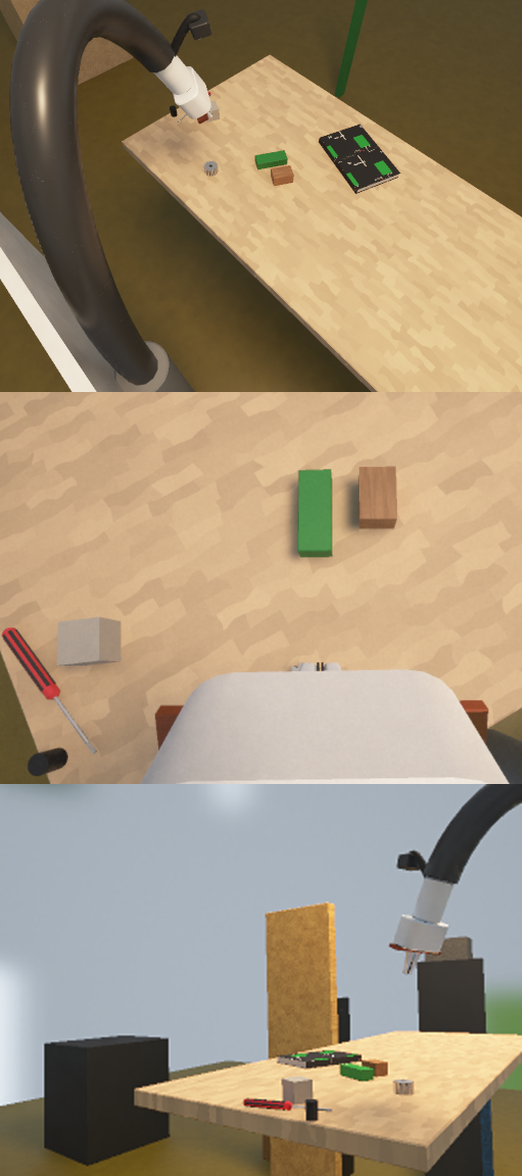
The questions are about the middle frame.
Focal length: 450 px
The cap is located 11.5 inches from the end effector's fingertips.
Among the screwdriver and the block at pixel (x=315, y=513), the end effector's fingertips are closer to the block.
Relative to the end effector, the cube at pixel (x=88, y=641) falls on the left.
